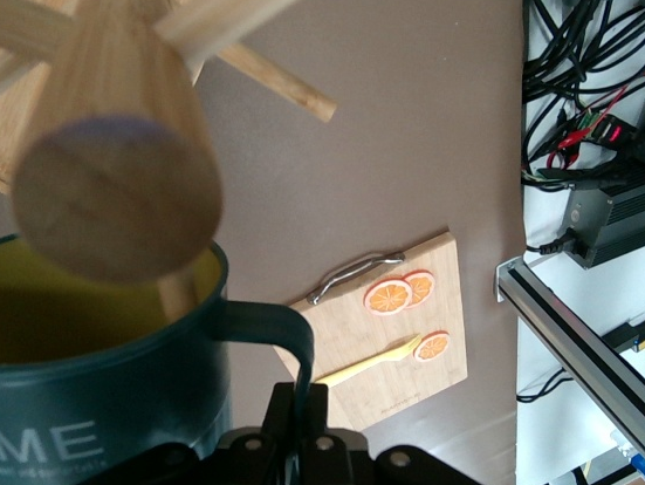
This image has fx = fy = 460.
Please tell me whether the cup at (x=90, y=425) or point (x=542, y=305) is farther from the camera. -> Point (x=542, y=305)
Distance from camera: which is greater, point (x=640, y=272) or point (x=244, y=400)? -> Point (x=640, y=272)
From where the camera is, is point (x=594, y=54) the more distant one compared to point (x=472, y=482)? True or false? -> True
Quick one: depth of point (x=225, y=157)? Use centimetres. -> 37.3 cm
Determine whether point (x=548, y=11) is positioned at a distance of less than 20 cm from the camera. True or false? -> False
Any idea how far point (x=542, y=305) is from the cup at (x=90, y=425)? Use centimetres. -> 55.2 cm
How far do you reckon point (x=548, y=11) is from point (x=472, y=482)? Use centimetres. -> 41.9 cm
